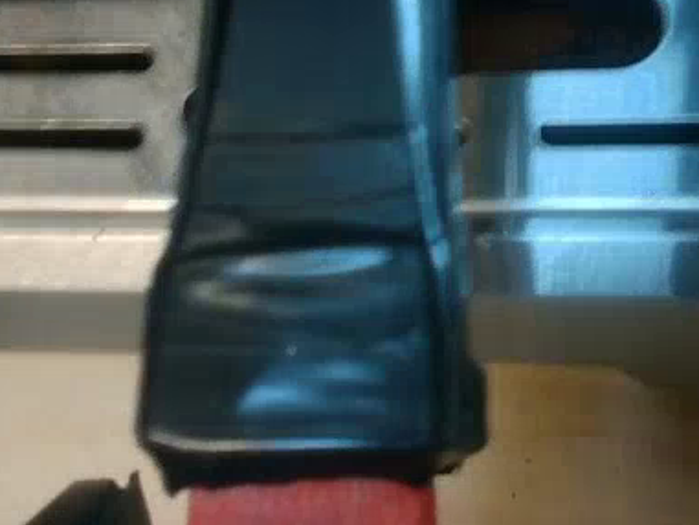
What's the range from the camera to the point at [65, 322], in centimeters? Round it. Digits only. 22
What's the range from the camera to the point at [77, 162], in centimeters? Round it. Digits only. 21
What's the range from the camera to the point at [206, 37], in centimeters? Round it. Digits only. 10
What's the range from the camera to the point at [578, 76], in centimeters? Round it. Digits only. 20
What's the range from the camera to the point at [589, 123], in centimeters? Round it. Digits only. 20
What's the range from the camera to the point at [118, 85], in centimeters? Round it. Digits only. 22
